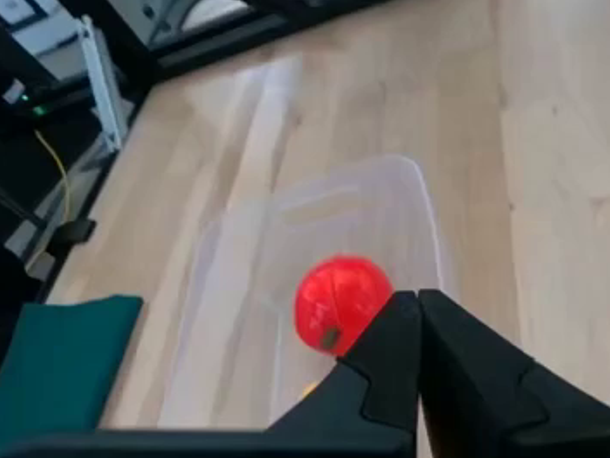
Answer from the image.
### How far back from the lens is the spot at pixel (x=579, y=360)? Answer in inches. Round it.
11 inches

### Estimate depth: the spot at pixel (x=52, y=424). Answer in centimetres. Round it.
42 centimetres

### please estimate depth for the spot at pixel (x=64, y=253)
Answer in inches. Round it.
23 inches

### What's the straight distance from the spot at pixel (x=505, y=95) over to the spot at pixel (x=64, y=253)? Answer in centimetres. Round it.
44 centimetres

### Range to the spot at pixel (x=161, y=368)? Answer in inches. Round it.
16 inches

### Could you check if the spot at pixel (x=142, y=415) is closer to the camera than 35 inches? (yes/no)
Yes

